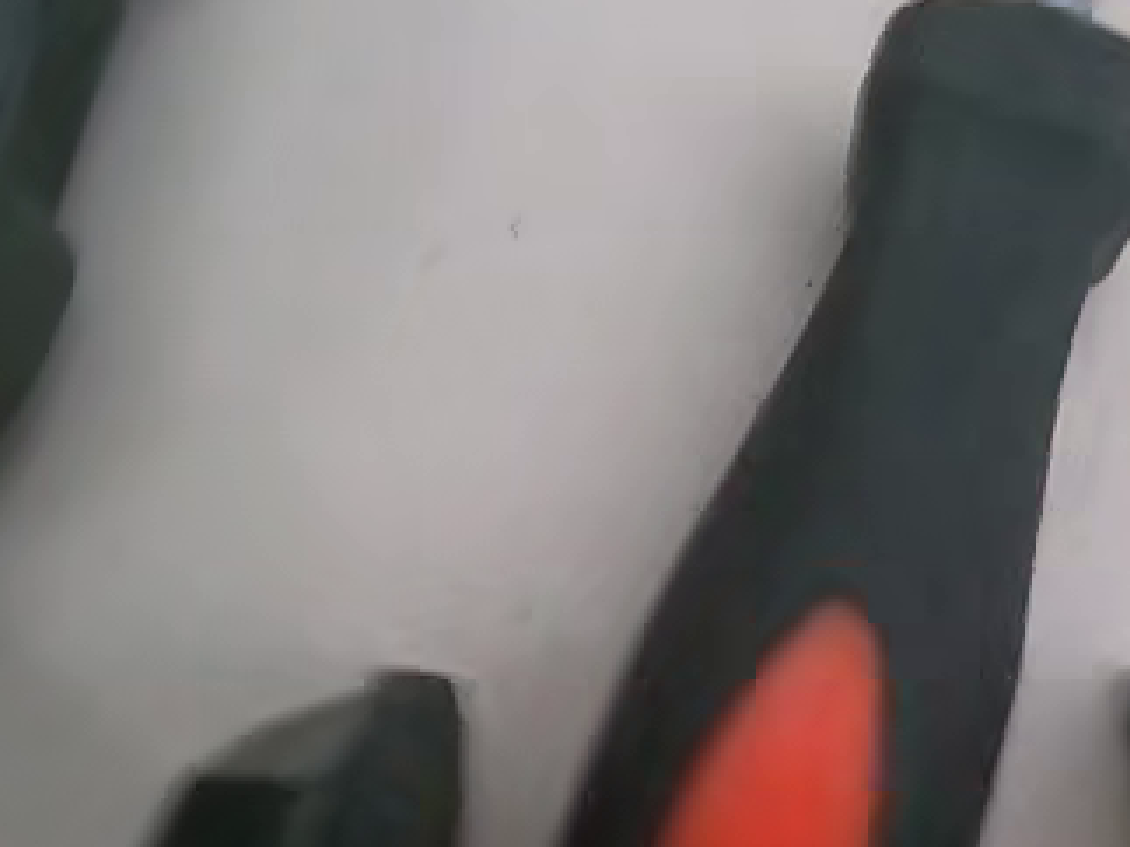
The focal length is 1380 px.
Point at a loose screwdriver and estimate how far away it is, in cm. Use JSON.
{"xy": [806, 834], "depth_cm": 7.7}
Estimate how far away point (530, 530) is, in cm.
10.3
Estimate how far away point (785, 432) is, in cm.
8.9
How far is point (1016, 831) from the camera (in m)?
0.10
